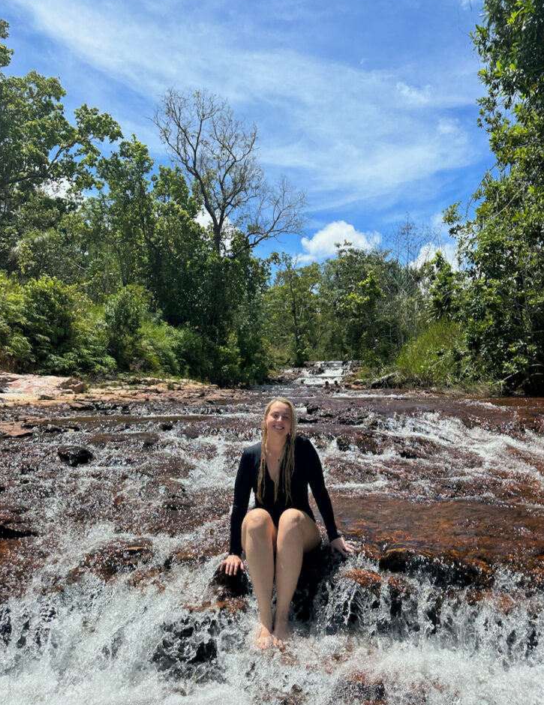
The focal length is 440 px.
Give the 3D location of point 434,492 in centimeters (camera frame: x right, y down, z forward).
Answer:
(154, 132, 408)

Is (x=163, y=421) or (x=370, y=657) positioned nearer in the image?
(x=370, y=657)

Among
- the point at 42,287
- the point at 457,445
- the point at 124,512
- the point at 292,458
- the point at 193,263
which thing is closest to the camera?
the point at 292,458

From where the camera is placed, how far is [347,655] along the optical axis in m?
2.31

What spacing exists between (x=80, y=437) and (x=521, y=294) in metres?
9.78

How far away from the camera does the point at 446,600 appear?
2.46 metres

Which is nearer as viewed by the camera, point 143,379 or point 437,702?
point 437,702

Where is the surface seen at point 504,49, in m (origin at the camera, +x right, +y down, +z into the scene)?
(3.66, -4.75, 6.91)

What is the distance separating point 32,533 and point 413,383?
41.7 ft

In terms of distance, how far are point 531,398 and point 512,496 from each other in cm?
652

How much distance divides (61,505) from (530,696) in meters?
3.57

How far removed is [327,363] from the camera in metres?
34.4

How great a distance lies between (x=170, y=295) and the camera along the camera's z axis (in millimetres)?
21073

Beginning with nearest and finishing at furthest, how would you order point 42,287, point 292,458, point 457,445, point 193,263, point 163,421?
1. point 292,458
2. point 457,445
3. point 163,421
4. point 42,287
5. point 193,263

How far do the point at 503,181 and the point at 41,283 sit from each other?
42.8ft

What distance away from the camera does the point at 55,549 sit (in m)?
3.12

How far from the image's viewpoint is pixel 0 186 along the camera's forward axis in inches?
893

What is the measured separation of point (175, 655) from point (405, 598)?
1.32 metres

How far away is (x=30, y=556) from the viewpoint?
3.01m

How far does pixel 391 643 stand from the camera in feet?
7.74

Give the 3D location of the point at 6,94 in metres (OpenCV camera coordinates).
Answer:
(-12.68, -12.31, 21.50)

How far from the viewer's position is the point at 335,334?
42.4m

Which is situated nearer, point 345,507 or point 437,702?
point 437,702
